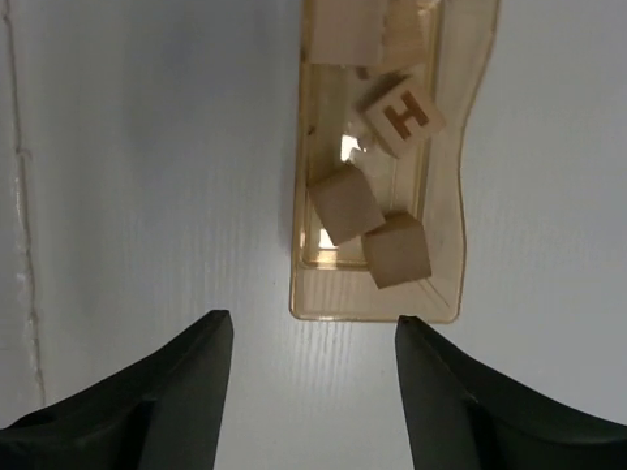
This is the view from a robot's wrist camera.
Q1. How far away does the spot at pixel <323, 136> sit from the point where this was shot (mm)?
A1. 280 mm

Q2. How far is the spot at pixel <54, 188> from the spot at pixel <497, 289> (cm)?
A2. 25.8 cm

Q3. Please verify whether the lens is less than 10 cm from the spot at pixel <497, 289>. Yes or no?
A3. no

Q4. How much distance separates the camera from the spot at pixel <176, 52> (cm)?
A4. 26.6 cm

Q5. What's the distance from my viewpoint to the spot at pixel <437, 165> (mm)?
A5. 286 mm

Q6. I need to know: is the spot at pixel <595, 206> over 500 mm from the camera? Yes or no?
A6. no

